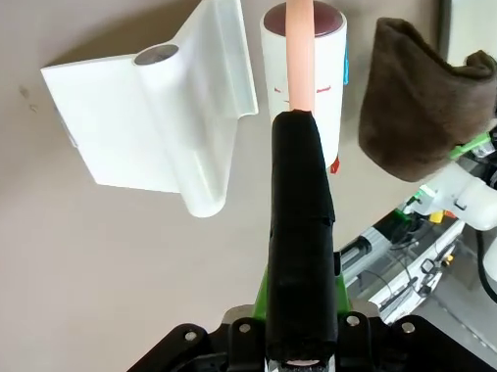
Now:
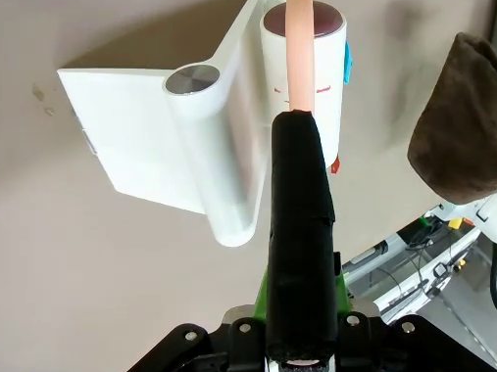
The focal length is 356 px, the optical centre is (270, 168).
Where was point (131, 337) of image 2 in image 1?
[123, 345]
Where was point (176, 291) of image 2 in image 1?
[163, 292]
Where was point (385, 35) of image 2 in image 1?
hidden
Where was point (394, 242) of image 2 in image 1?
[378, 242]
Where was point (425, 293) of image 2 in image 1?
[417, 292]
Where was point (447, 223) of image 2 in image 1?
[428, 218]
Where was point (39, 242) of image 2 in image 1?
[27, 241]
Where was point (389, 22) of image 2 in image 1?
hidden
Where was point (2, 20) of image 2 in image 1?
out of view
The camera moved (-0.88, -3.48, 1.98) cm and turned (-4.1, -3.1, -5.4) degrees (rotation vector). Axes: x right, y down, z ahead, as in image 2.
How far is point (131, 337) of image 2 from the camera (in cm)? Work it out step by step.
Same point in image 1: (123, 345)
Lens distortion: too large to triangulate
Depth by eye ≈ 38.8 cm
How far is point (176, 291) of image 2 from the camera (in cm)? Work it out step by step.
Same point in image 1: (163, 292)
Lens distortion: too large to triangulate
Depth by eye ≈ 36.9 cm
